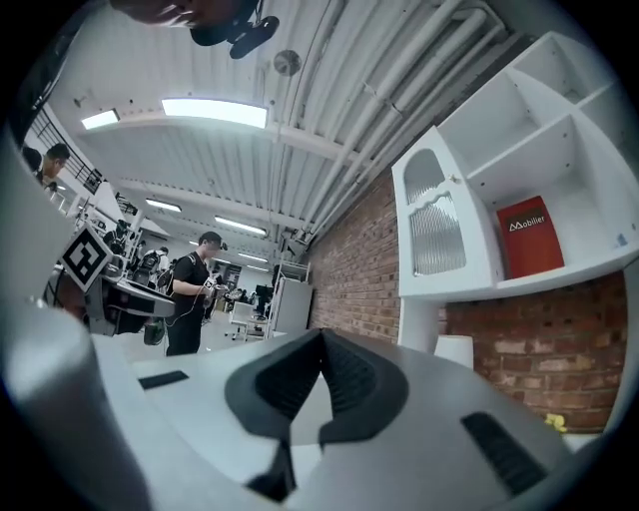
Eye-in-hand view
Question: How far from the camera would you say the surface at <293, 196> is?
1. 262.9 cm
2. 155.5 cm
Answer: 1

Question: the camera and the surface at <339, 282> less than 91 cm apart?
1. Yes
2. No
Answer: 2

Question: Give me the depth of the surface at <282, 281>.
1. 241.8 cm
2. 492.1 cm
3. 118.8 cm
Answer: 1

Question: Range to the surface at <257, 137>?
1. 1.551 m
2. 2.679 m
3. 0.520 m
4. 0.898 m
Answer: 1

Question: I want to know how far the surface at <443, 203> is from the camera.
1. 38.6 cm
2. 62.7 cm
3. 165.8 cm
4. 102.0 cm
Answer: 1

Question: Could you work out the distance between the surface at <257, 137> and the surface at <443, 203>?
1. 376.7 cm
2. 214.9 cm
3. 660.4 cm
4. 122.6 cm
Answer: 2

